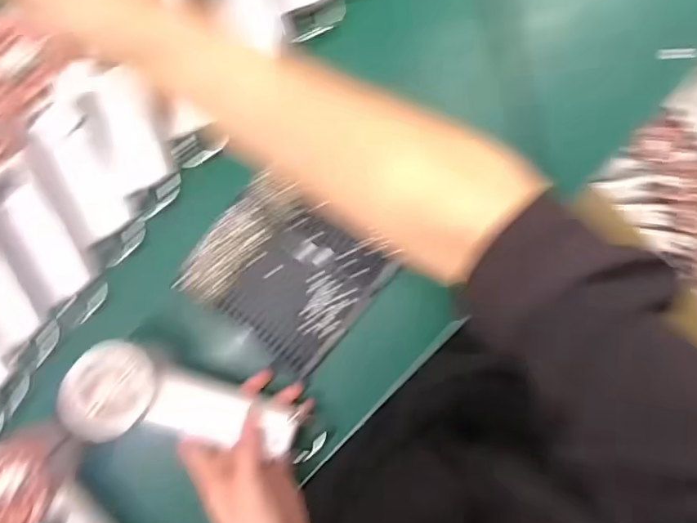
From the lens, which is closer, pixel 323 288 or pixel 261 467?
pixel 261 467

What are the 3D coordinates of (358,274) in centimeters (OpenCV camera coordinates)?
(0.8, 1.1, 41.0)

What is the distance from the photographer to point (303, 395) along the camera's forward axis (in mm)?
409

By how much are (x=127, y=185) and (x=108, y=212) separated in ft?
0.09

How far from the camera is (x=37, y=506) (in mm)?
386

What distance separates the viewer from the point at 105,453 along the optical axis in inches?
16.05

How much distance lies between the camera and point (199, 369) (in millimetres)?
398

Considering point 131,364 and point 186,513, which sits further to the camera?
point 186,513

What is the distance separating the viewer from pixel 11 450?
0.38 meters

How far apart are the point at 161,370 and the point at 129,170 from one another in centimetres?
17.5

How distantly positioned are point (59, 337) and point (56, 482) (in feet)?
0.38

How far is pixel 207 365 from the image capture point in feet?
1.31

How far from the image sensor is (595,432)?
0.20 meters

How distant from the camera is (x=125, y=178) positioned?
426 mm

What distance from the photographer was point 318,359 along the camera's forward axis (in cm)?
40.8

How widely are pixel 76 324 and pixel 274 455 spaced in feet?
0.67

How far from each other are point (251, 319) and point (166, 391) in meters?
0.09

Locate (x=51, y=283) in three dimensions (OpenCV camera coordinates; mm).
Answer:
(-249, 18, 416)

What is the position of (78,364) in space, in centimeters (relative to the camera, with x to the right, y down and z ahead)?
(-20.0, 7.7, 36.8)

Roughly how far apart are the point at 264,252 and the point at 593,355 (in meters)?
0.27

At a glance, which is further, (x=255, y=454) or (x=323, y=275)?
(x=323, y=275)
